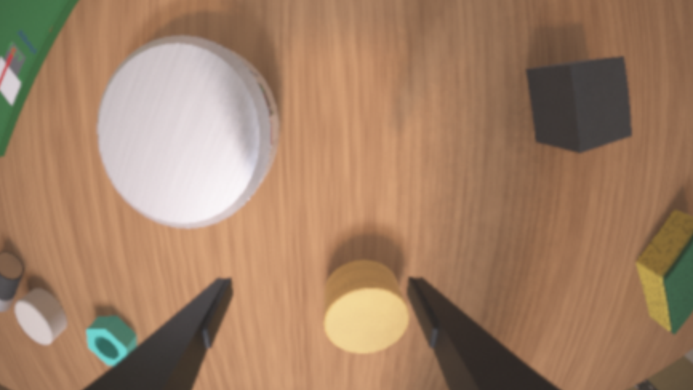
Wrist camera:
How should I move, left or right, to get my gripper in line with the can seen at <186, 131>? left
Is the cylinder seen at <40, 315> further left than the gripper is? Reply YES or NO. YES
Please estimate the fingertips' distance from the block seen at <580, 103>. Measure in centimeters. approximately 13.6 centimeters
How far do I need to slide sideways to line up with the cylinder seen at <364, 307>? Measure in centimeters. right 2.1 centimeters
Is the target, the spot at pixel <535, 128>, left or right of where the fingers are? right
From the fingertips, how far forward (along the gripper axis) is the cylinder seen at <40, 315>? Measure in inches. approximately 2.3 inches
